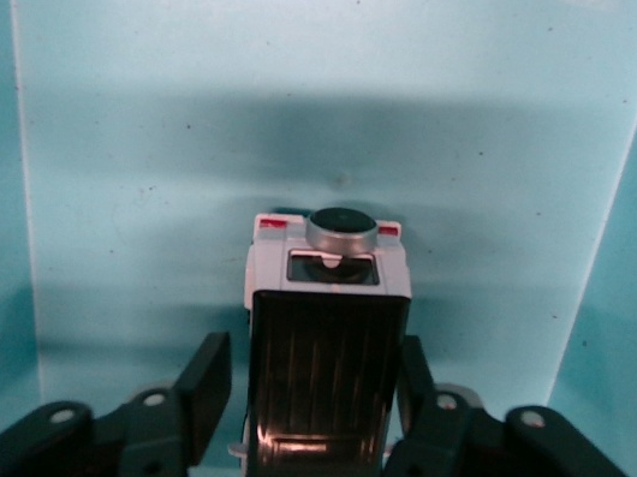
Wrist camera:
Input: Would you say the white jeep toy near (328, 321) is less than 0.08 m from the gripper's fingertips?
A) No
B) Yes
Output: B
